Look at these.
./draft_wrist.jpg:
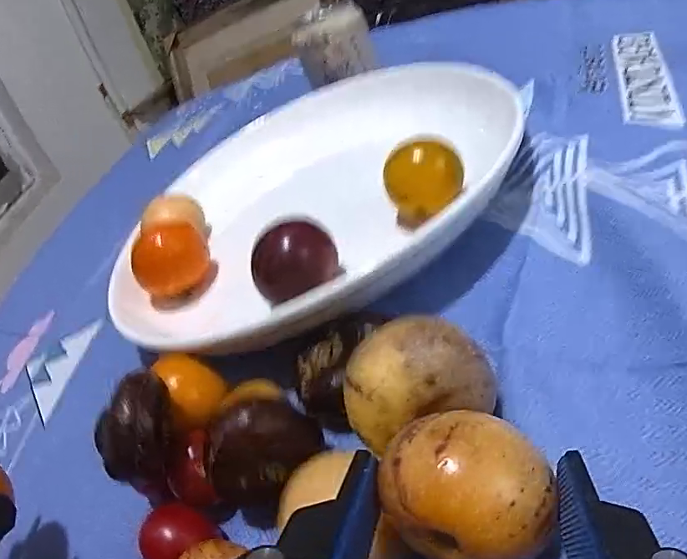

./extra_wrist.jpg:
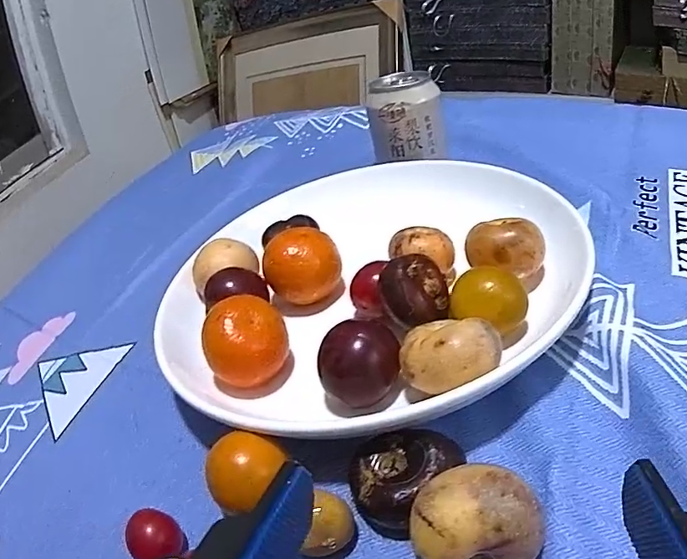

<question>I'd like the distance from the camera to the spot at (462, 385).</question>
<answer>7.5 inches</answer>
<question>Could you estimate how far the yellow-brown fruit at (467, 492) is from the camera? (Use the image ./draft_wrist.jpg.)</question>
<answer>4.0 inches</answer>
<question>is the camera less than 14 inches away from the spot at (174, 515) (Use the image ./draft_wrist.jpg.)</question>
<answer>Yes</answer>
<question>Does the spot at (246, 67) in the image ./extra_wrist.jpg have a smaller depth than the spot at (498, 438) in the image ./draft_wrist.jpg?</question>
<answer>No</answer>
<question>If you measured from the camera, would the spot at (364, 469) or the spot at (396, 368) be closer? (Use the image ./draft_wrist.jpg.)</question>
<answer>The spot at (364, 469)</answer>
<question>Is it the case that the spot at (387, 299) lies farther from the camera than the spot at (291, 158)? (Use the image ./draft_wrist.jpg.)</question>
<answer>No</answer>
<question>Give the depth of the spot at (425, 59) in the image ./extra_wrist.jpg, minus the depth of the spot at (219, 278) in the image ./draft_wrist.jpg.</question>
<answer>42.3 inches</answer>
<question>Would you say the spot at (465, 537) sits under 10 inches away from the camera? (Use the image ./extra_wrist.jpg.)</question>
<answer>Yes</answer>
